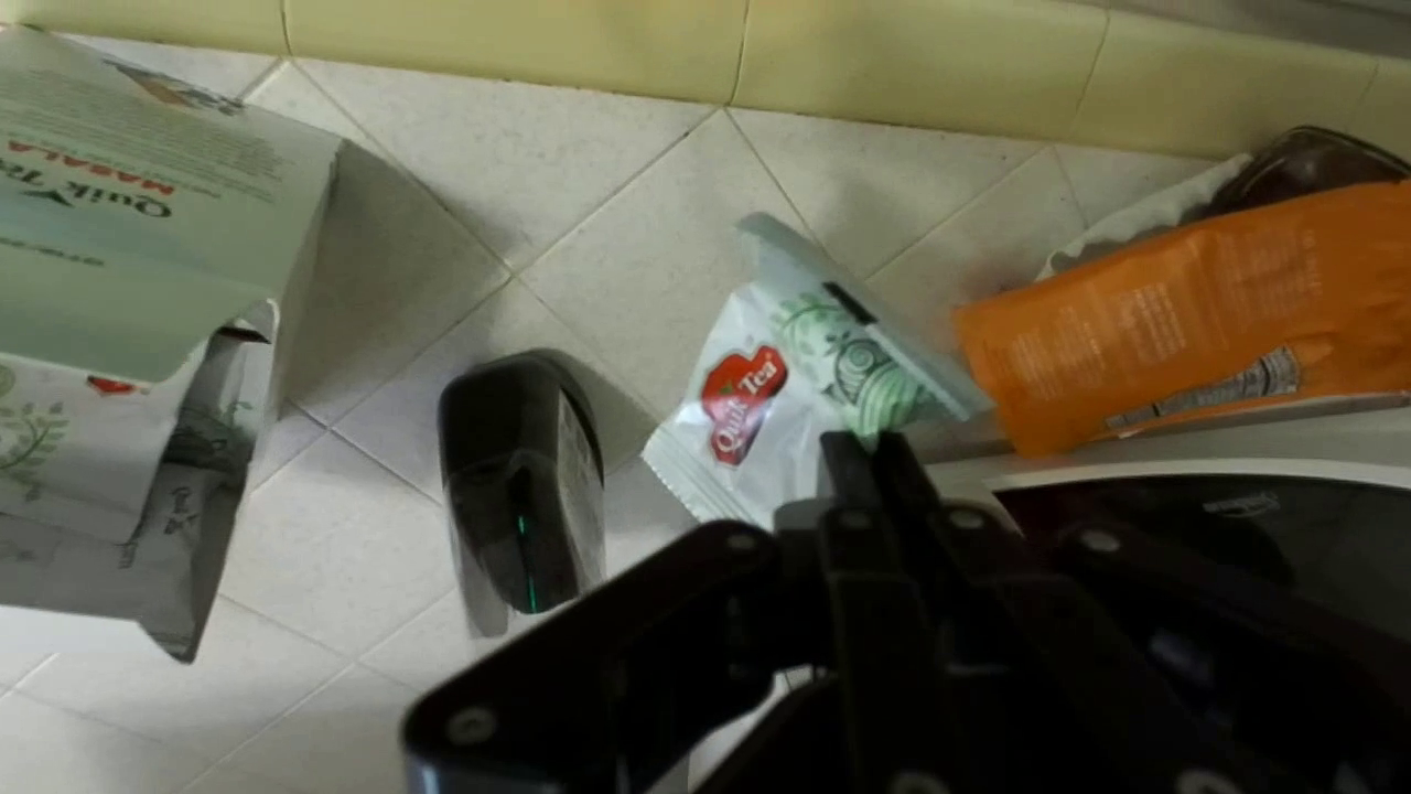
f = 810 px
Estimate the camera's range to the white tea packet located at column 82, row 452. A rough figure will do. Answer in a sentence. The white tea packet located at column 82, row 452 appears at a camera distance of 24 cm.
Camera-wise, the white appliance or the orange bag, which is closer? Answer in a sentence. Of the white appliance and the orange bag, the one in front from the camera's view is the orange bag.
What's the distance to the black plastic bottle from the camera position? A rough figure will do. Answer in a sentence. Along the camera's viewing axis, the black plastic bottle is 29 cm out.
